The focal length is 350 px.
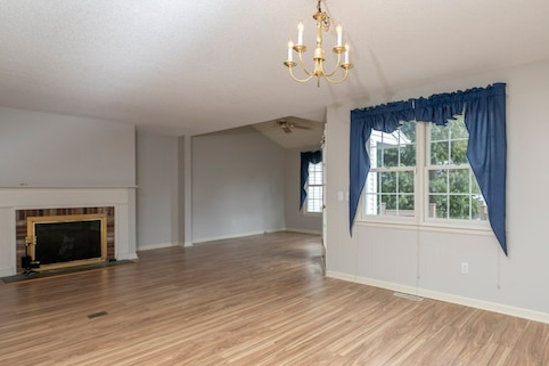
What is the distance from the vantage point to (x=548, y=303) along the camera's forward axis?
3153mm

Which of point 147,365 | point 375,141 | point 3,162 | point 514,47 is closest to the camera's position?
point 147,365

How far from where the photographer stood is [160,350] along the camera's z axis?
277cm

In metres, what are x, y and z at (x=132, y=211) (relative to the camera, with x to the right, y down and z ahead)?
(-2.64, 0.55, 6.75)

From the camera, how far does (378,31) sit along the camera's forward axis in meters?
2.76

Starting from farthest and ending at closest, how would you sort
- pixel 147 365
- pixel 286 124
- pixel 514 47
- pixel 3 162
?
pixel 286 124 → pixel 3 162 → pixel 514 47 → pixel 147 365

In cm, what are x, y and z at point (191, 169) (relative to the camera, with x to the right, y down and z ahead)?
(-191, -30, 838)

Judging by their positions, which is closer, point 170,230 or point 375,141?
point 375,141

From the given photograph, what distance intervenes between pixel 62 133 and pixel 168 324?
4201 mm

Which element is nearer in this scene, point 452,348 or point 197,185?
point 452,348

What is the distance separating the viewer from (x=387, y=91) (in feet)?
14.4

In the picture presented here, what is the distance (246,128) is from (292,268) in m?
4.52

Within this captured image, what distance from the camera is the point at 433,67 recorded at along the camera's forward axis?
11.6 ft

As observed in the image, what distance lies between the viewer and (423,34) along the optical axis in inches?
111

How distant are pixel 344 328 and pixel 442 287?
1.52m

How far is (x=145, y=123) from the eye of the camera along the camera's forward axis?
22.0 feet

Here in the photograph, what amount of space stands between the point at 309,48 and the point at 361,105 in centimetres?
182

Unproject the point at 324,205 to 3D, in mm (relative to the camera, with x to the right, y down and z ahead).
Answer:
(774, 358, 5372)

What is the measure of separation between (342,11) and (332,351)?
2514 millimetres

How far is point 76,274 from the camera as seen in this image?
17.9 feet

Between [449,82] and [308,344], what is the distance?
319cm

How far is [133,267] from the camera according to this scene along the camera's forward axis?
232 inches

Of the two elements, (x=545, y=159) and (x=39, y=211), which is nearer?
(x=545, y=159)
